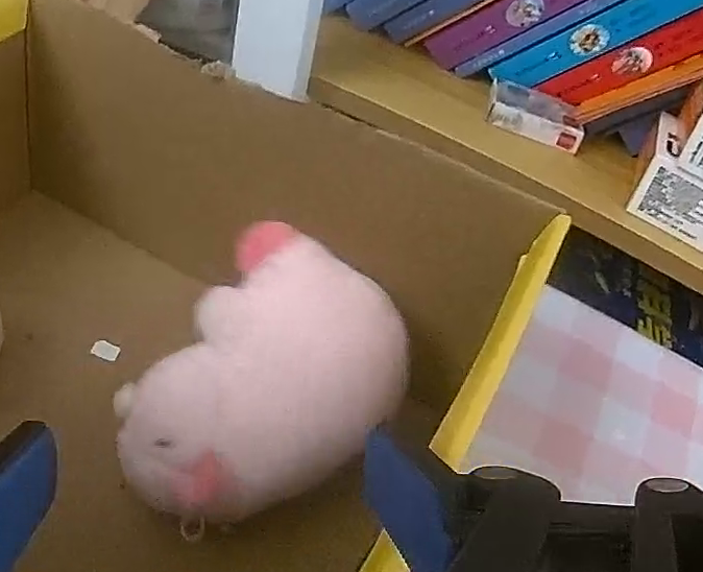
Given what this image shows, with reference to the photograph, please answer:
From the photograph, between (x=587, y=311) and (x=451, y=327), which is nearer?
(x=451, y=327)

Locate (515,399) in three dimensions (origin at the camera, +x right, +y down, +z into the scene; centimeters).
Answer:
(7.6, 5.1, 35.0)

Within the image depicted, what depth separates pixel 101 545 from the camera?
0.255 meters

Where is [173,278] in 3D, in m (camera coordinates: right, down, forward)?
(-0.080, -0.003, 0.344)

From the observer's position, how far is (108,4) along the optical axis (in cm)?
35.0

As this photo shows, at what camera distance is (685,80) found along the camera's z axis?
38.1cm

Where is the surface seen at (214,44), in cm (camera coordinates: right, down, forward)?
(-8.8, -16.1, 49.6)

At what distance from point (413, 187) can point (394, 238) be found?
23 millimetres

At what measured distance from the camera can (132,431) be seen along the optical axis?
0.242 metres

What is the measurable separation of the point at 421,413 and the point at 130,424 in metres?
0.124

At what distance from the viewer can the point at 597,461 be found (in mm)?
336

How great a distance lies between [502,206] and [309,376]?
0.277 ft

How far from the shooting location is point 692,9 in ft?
1.221

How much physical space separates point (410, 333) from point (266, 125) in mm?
96

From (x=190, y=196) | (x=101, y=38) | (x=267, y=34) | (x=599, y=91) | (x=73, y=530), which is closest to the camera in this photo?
(x=73, y=530)

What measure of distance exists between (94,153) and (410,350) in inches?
6.36

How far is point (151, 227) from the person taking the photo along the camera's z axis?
338mm

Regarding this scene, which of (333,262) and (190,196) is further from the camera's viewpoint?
(190,196)

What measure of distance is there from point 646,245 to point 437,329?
16.2 centimetres

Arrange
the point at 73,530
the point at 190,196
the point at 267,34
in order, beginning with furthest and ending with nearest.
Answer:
the point at 267,34 → the point at 190,196 → the point at 73,530

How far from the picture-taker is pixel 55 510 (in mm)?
259

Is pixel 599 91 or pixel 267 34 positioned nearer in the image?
pixel 267 34

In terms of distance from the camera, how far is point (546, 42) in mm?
418
